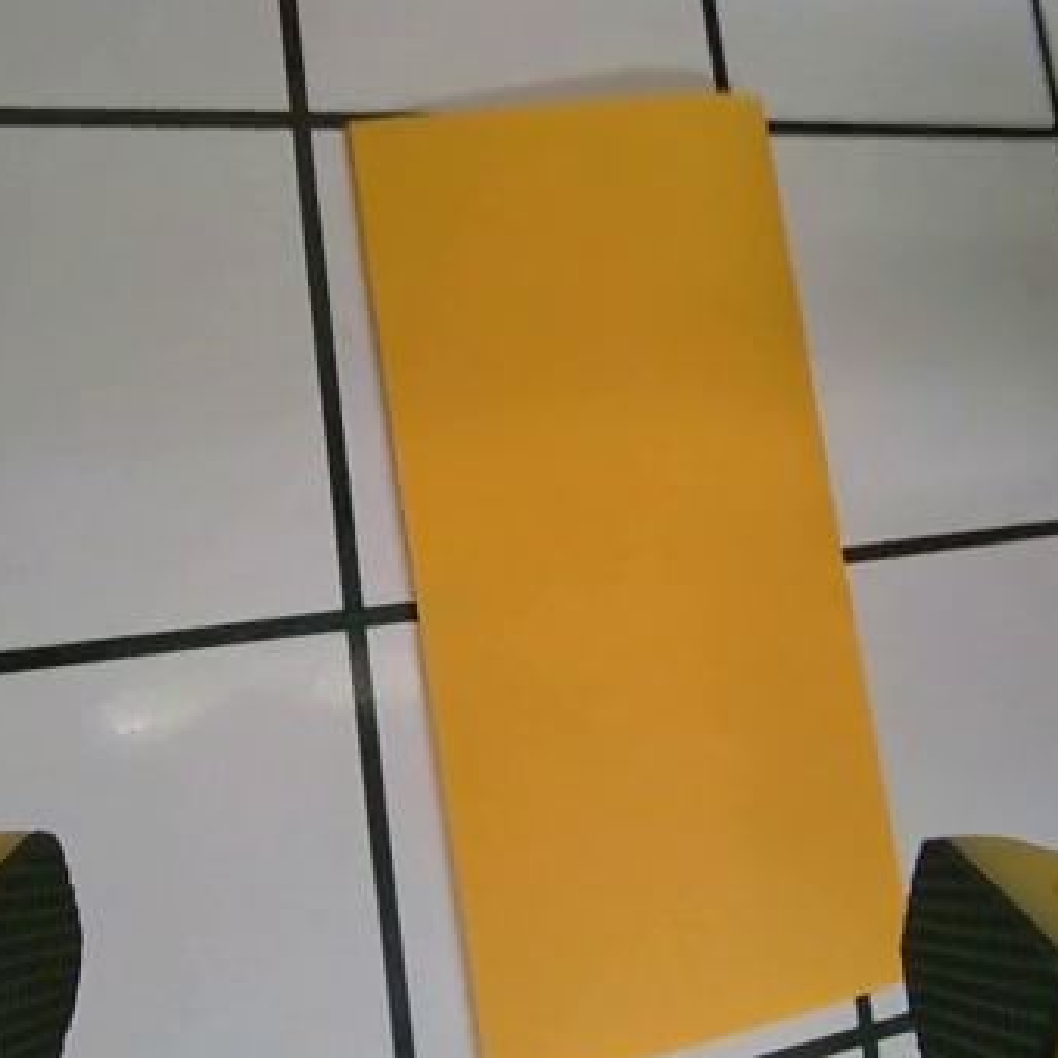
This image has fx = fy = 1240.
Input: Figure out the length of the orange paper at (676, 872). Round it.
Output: 0.20 metres.
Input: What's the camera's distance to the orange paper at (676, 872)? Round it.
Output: 0.25 metres.
